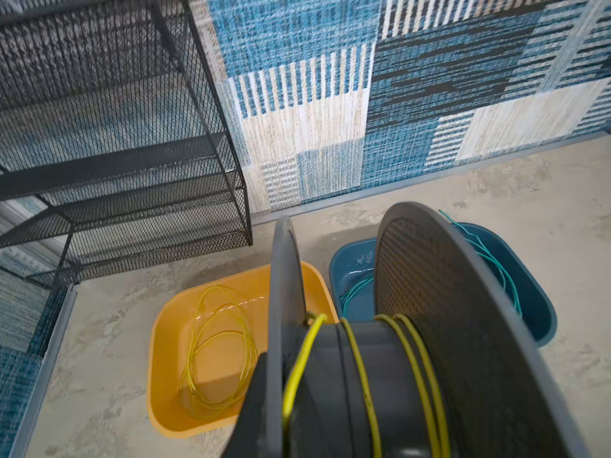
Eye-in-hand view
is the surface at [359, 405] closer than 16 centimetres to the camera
Yes.
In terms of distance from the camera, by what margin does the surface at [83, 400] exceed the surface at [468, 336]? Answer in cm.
26.1 centimetres.
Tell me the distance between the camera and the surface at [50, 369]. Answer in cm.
37.9 centimetres.
